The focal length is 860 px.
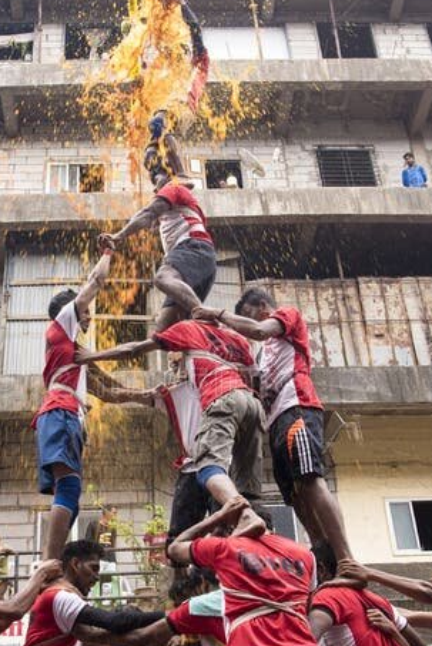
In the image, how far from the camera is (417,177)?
18805 mm

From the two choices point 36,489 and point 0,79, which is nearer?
point 36,489

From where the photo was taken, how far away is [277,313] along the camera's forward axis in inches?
265

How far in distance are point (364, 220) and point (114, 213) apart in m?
4.99

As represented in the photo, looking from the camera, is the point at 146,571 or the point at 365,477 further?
the point at 365,477

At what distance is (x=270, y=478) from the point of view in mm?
15779

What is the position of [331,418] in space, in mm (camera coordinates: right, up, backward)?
(2101, -1758, -15897)

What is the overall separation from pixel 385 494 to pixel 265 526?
1190 cm

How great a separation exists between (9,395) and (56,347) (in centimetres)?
808

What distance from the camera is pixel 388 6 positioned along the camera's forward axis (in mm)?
21789

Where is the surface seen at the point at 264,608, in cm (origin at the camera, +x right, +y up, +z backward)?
(25, -149, -446)

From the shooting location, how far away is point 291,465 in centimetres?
620

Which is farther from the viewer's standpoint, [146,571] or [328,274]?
[328,274]

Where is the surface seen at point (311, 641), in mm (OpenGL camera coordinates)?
(496, -1656, -4453)

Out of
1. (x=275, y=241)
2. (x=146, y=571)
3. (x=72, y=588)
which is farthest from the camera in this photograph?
(x=275, y=241)

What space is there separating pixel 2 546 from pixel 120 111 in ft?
32.9

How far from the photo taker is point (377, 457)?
54.6ft

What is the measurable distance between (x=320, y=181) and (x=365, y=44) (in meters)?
4.51

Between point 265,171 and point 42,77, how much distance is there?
17.2 feet

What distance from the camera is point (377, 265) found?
19282 millimetres

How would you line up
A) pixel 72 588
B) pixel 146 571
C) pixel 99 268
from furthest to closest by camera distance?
pixel 146 571 → pixel 99 268 → pixel 72 588

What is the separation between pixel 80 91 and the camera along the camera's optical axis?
735 inches

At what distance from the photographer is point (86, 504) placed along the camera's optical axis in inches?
601
